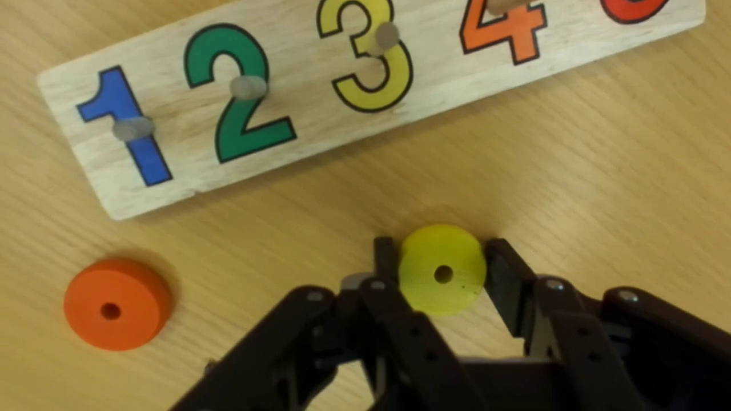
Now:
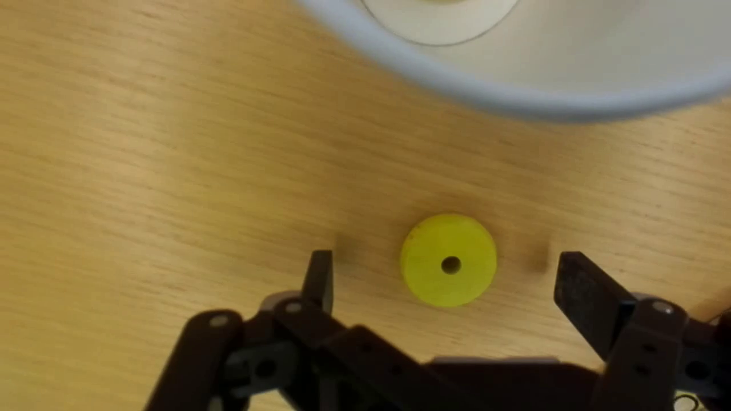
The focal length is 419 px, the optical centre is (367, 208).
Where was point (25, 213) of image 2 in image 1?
out of view
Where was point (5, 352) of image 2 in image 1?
out of view
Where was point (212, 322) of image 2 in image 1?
on the gripper
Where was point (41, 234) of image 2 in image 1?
out of view
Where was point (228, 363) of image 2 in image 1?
on the gripper
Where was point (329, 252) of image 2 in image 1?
on the gripper
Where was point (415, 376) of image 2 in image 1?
on the gripper
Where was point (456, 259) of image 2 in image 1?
moved
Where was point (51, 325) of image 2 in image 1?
out of view
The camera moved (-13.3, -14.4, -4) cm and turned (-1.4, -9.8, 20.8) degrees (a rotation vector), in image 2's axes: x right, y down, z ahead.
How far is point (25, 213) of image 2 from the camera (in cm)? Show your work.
Same point in image 1: out of view, so can't triangulate
Depth: about 16.6 cm
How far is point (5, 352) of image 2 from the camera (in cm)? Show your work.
Same point in image 1: out of view, so can't triangulate
Depth: about 18.5 cm
